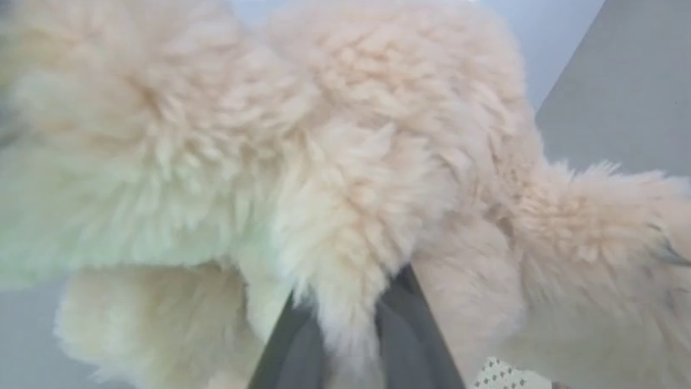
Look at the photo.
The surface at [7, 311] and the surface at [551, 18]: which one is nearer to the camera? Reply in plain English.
the surface at [551, 18]
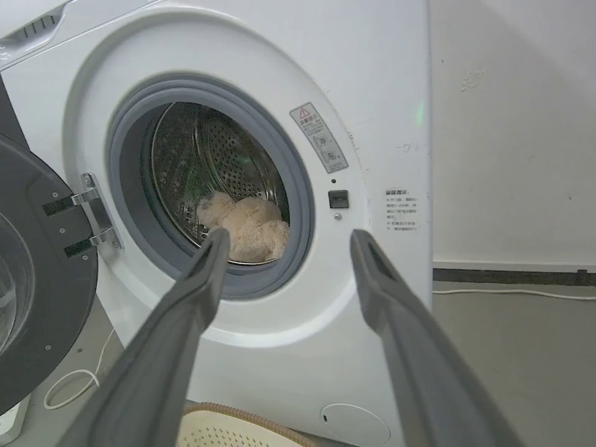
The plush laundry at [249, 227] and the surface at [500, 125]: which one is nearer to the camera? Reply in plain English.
the plush laundry at [249, 227]
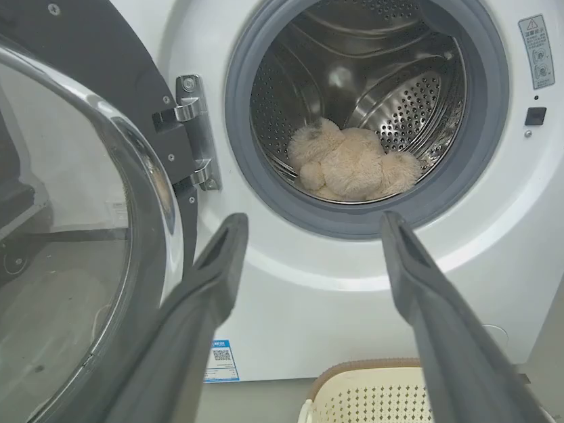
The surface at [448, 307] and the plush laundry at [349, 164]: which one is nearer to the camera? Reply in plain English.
the surface at [448, 307]
